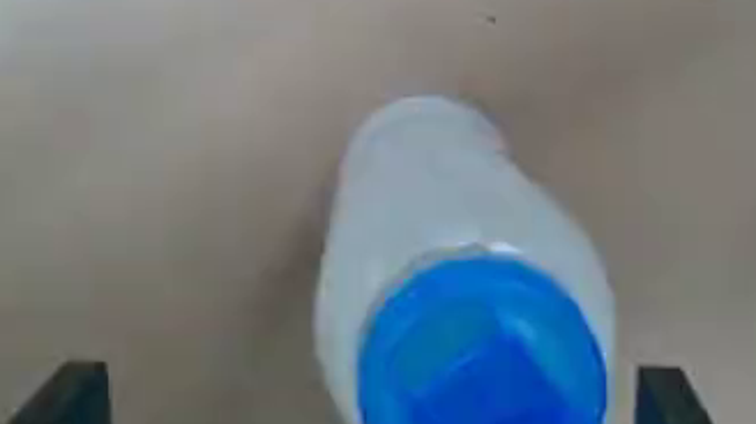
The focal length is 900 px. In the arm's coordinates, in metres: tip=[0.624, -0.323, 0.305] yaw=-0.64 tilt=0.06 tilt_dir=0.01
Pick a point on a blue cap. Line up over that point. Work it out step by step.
Blue cap: pixel (480, 358)
Where the gripper would land: (386, 204)
Gap right in the image ≈ 0.024 m
Gap up in the image ≈ -0.021 m
Image right, in the arm's axes = (cos(yaw), sin(yaw)) = (cos(-0.64), sin(-0.64)) = (0.802, -0.597)
Image up, in the arm's axes = (-sin(yaw), cos(yaw)) = (0.597, 0.802)
Move = gap right · image right + gap up · image up = 0.024 · (0.802, -0.597) + (-0.021) · (0.597, 0.802) = (0.007, -0.031) m
Target = tip + move = (0.624, -0.323) + (0.007, -0.031) = (0.631, -0.354) m
Distance to move = √(0.007² + (-0.031)²) = 0.032 m
Lined up already (within 0.02 m)? 0.032 ≥ 0.02, so no
